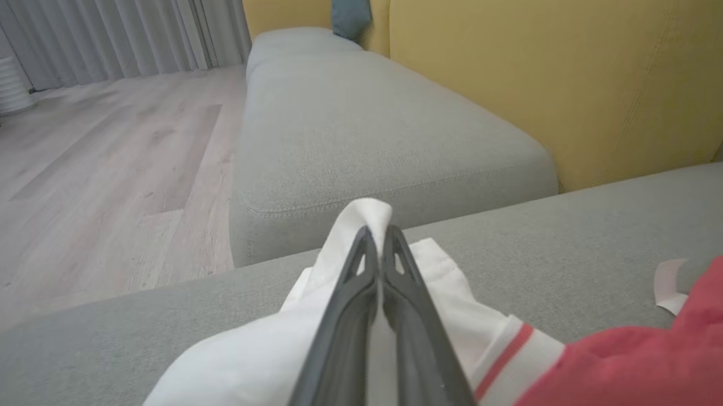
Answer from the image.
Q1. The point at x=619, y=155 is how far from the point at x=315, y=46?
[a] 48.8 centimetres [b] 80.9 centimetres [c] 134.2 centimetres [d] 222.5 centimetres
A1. [c] 134.2 centimetres

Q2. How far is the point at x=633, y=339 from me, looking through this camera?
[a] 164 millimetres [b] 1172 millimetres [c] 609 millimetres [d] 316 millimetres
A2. [a] 164 millimetres

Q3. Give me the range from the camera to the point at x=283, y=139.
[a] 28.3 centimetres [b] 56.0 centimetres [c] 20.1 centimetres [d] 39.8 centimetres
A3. [b] 56.0 centimetres

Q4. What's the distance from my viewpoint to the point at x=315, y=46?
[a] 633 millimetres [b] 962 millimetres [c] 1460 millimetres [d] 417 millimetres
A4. [c] 1460 millimetres

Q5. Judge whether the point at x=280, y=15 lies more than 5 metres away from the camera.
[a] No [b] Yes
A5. [a] No

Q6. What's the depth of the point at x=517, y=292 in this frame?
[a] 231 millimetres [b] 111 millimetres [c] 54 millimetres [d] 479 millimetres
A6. [a] 231 millimetres

